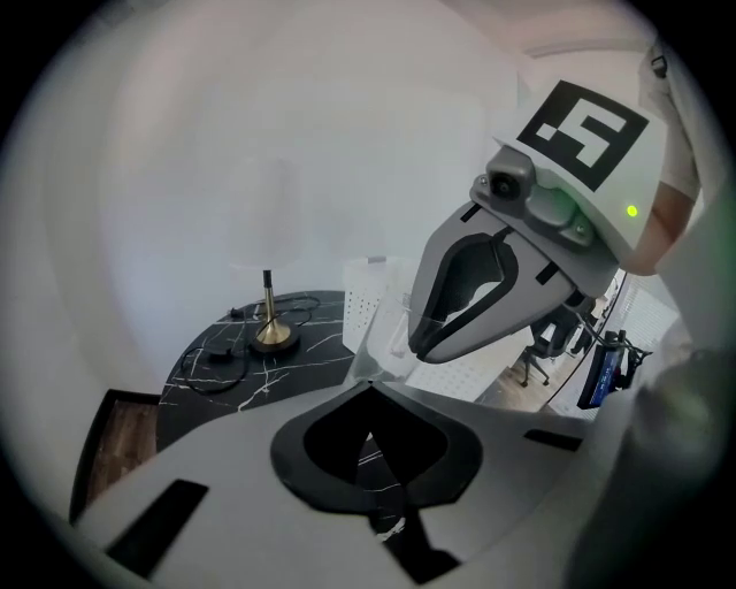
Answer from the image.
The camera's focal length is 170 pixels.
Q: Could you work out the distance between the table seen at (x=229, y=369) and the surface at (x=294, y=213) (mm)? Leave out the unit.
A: 345
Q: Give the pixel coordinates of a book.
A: not found
